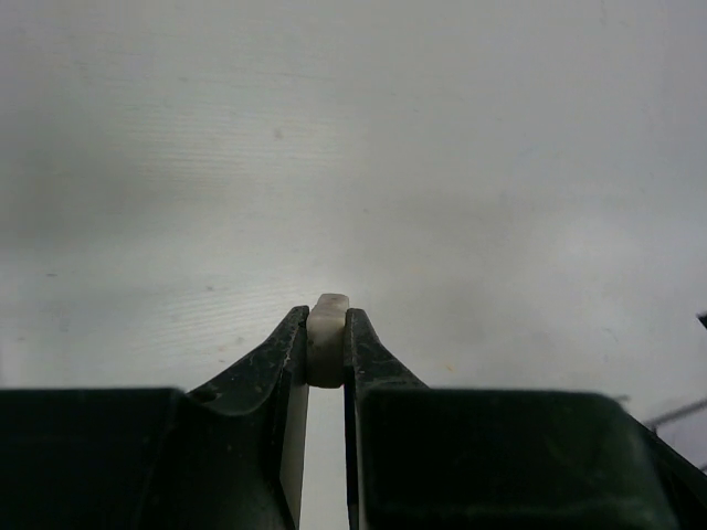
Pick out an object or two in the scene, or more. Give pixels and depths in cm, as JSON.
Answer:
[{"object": "small pale block", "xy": [328, 313], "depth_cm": 13.9}]

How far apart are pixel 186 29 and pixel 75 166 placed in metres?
0.110

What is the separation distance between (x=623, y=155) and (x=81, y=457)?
1.817 feet

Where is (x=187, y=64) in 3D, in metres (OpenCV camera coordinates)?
(-0.101, -0.131, 0.276)

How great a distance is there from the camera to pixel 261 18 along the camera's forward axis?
0.951 feet

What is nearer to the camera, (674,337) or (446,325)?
(446,325)

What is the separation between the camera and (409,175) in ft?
1.171

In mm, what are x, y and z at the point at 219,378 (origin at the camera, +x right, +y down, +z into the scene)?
(-25, 22, 87)

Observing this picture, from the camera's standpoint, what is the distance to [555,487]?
2.9 cm

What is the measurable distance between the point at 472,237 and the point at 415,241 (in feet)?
0.201

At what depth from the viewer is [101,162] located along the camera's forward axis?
0.265 metres

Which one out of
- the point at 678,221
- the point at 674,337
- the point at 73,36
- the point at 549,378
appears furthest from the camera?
the point at 674,337

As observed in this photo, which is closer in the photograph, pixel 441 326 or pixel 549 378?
pixel 441 326

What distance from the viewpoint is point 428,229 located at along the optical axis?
0.373 metres

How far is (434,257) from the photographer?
1.250 feet

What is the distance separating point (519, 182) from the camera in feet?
1.338

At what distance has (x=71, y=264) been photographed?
0.878ft

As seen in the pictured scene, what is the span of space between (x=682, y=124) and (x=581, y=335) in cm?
27.3
